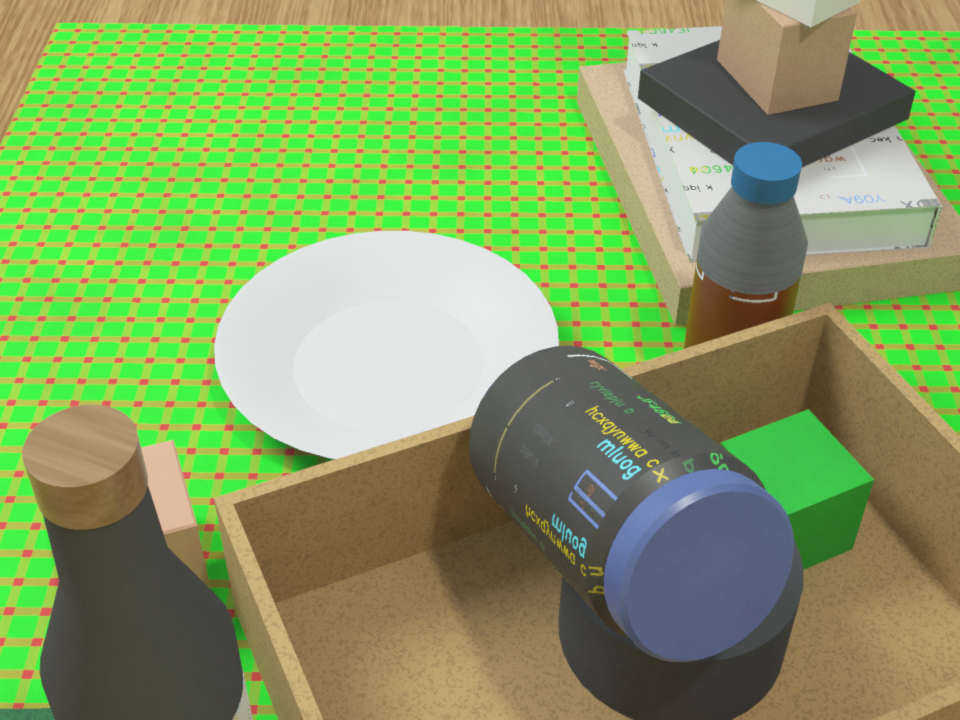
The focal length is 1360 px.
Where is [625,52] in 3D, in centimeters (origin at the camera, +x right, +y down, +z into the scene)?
(10.2, -21.5, 95.3)

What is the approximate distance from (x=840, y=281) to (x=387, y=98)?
0.333 metres

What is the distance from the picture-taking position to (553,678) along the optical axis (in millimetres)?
576

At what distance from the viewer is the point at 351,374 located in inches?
27.88

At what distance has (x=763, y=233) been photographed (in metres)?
0.617

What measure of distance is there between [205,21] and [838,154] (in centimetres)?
190.5

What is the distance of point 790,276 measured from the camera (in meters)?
0.632

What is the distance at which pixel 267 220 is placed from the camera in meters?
0.810

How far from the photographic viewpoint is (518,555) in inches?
24.55

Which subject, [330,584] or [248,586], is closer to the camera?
[248,586]

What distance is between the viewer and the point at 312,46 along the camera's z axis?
95.6cm

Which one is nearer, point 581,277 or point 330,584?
point 330,584

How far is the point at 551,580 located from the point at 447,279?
0.206 metres

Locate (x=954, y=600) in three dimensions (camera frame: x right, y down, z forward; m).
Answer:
(0.211, 0.107, 0.607)

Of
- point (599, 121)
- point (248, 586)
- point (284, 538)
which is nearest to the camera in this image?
point (248, 586)

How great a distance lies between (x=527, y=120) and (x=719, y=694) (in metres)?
0.456

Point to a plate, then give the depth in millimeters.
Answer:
(375,338), 729 millimeters

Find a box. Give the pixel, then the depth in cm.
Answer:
(784,55), 73.0 cm

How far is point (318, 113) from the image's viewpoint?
0.894m
